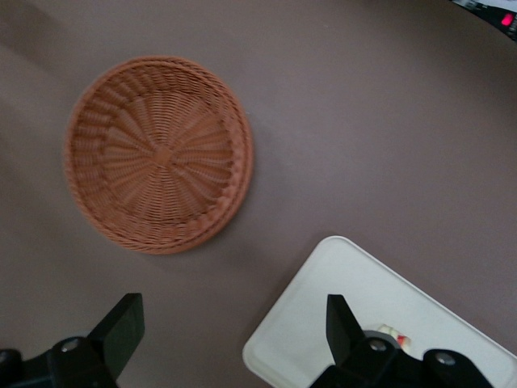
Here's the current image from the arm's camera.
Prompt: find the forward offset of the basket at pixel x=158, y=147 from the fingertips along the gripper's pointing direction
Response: 35.9 centimetres.

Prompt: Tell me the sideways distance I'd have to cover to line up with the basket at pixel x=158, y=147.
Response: Left: 15.0 centimetres.

